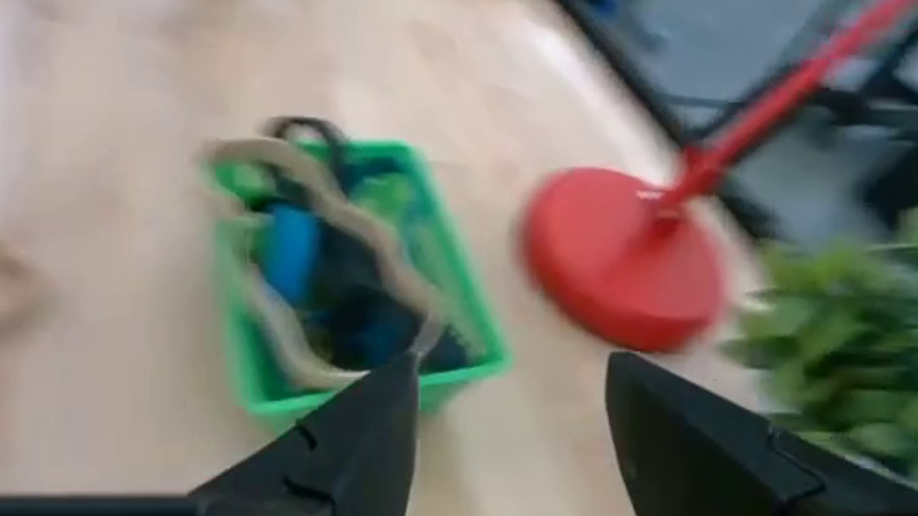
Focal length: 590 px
**Question:** Where is the green plant left-right relative to the gripper fingers, and how far, in centimetres? Roughly is fine. Write numbers in words.
**Answer:** seventeen centimetres to the right

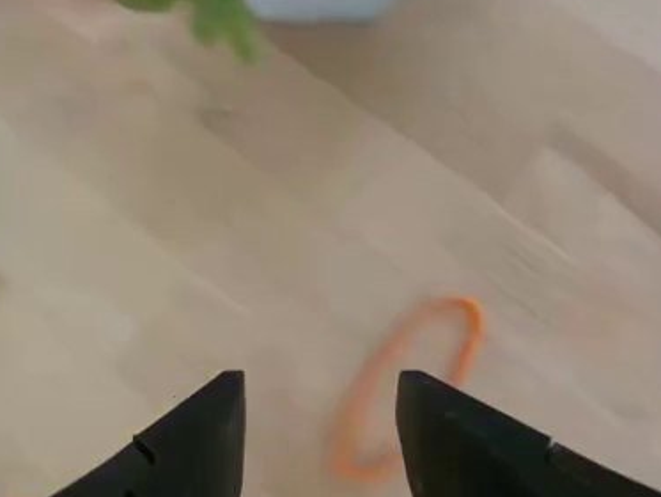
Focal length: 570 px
**Question:** Where is the green plant left-right relative to the gripper fingers, and how far, in centimetres? Roughly is fine. Write numbers in words.
**Answer:** two centimetres to the left

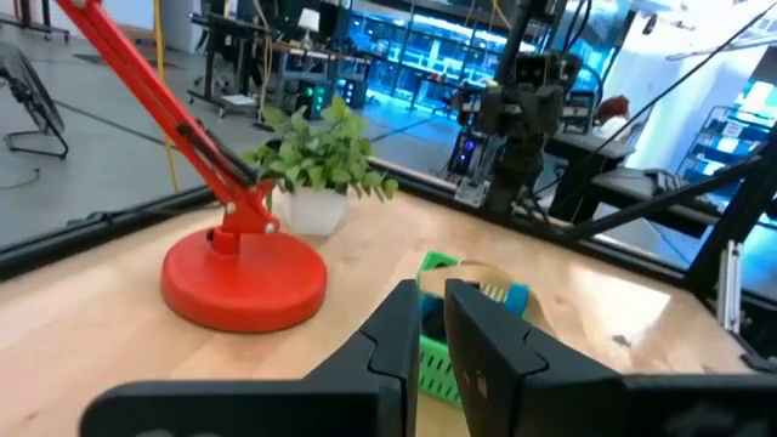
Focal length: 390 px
**Question:** Where is the green plant left-right relative to the gripper fingers, and how far, in centimetres? Roughly is fine. Write numbers in words.
**Answer:** nine centimetres to the left

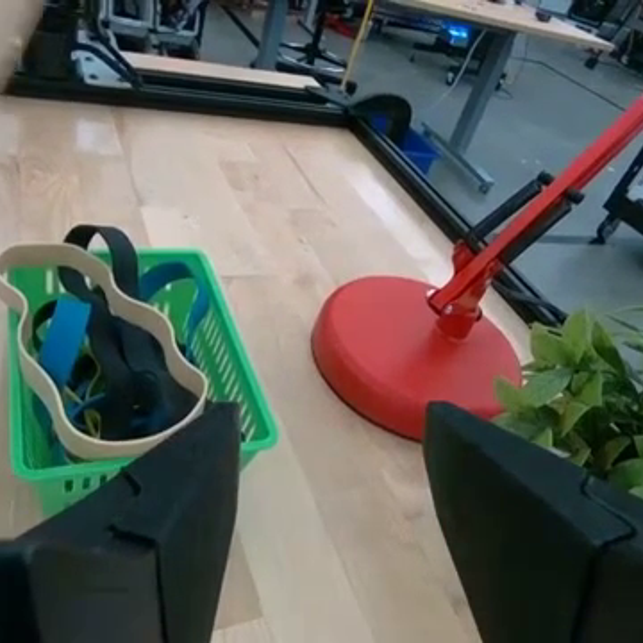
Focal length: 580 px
**Question:** Where is the green plant left-right relative to the gripper fingers, and how far, in centimetres? Roughly is fine. Write numbers in words.
**Answer:** fourteen centimetres to the right

